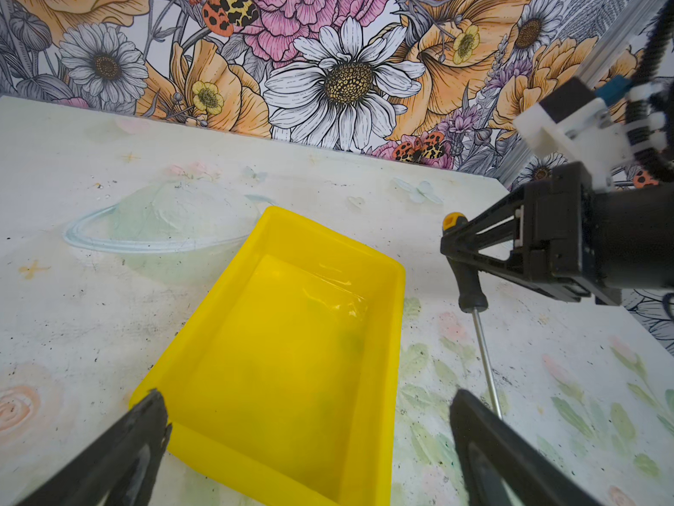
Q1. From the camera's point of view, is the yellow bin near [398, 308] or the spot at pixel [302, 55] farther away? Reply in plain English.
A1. The spot at pixel [302, 55] is deeper.

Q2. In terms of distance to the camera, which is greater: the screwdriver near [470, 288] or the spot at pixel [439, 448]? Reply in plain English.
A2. That would be the spot at pixel [439, 448].

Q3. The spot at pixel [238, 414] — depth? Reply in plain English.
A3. Maybe 25.4 centimetres.

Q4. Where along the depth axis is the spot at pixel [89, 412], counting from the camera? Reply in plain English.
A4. Depth: 21.9 centimetres.

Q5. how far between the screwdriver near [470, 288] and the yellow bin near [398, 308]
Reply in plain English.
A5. Looks like 8.1 centimetres.

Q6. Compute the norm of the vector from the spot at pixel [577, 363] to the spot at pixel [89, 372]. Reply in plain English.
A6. Close to 61.6 centimetres.

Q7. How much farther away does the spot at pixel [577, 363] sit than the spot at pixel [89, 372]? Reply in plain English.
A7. The spot at pixel [577, 363] is farther by 23.5 centimetres.

